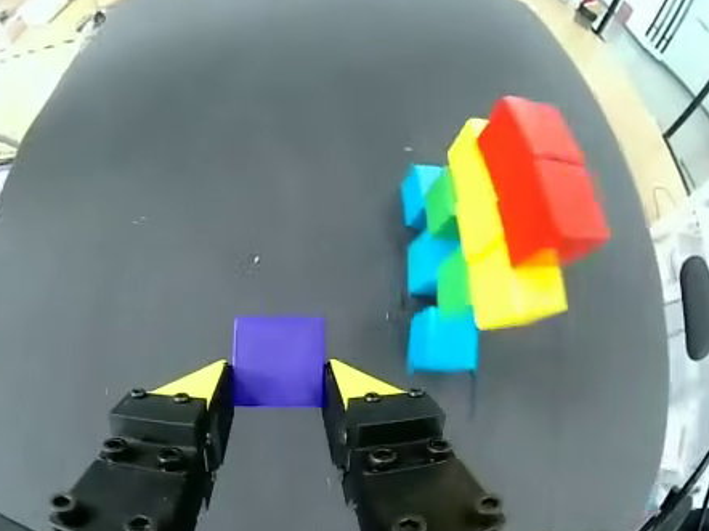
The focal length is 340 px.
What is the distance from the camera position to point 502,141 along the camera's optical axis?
120 millimetres

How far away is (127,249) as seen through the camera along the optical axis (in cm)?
17.8

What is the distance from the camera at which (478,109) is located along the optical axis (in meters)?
0.277

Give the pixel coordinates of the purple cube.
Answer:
(276, 358)

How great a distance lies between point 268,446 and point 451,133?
0.259 meters

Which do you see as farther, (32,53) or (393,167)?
(32,53)

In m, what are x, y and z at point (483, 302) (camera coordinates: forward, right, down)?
(0.135, 0.055, 0.016)

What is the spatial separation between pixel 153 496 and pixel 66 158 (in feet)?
0.883

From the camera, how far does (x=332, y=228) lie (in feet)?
0.686

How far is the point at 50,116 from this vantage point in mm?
195

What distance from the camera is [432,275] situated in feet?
0.597

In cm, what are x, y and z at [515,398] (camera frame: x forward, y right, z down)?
(19.6, 11.1, 8.8)

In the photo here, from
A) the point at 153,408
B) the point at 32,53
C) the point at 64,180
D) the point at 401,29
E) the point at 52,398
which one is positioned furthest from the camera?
the point at 32,53

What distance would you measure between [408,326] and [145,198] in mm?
188

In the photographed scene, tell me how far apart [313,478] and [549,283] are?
0.496 feet

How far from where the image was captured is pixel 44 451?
0.122 meters

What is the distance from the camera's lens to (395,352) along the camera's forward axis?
0.192m

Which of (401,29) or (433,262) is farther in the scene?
(401,29)
